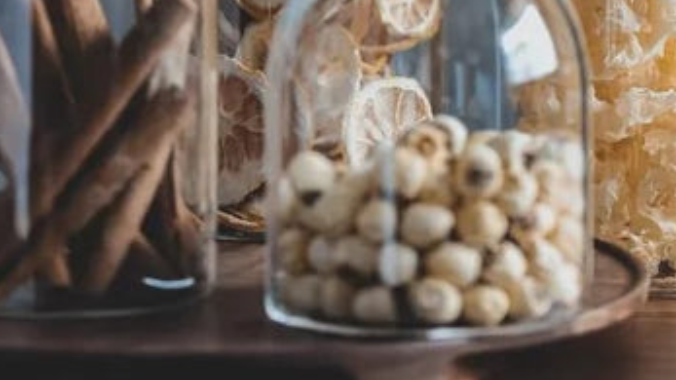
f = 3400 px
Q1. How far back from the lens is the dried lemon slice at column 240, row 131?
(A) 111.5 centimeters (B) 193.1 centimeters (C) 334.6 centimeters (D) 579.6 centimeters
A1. (A)

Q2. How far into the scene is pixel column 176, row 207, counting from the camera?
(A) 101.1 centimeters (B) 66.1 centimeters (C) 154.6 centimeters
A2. (A)

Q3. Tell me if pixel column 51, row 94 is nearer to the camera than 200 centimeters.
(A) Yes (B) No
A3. (A)

